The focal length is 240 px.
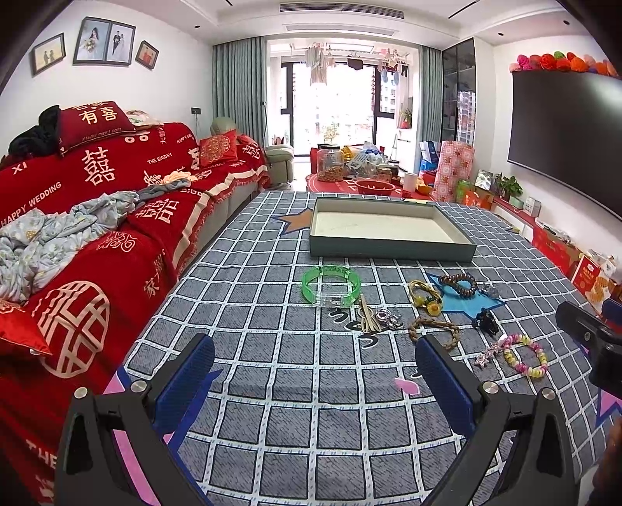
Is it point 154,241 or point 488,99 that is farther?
point 488,99

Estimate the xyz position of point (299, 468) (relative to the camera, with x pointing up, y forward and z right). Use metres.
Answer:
(-0.143, 0.126, -0.010)

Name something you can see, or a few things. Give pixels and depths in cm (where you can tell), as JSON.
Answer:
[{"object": "silvery trinket", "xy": [386, 317], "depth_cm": 25.9}, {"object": "translucent green bangle", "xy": [331, 283]}]

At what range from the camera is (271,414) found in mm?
166

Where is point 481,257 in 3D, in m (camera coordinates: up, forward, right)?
(0.016, 0.378, 0.320)

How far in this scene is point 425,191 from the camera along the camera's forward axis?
1161 mm

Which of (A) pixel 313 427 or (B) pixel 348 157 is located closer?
(A) pixel 313 427

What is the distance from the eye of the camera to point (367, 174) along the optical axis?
1.340 metres

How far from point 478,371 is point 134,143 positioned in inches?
77.76

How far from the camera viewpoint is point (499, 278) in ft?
1.052

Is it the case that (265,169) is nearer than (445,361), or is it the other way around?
(445,361)

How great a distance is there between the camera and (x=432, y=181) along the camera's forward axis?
8.488 feet

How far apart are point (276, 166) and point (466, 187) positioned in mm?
2162

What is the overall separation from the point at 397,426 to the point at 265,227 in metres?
0.419

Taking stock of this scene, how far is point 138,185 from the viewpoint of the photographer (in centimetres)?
119.8

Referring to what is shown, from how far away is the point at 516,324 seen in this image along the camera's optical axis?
0.230 metres

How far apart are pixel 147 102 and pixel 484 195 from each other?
340.4cm

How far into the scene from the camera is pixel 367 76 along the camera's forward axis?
3.517 meters
